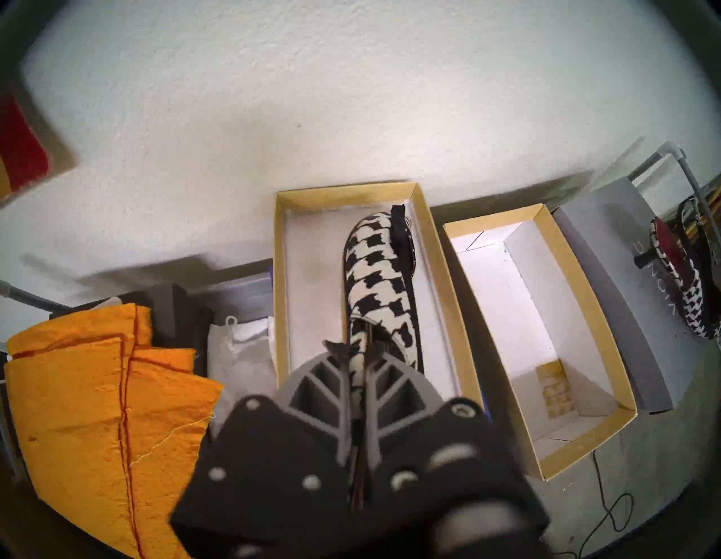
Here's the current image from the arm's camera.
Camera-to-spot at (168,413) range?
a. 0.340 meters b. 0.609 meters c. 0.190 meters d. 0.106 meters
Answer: c. 0.190 meters
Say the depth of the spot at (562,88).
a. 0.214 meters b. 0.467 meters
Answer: a. 0.214 meters
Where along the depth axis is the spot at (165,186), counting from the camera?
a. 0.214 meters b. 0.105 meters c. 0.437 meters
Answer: a. 0.214 meters
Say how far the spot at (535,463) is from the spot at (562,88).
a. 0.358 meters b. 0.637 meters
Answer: a. 0.358 meters
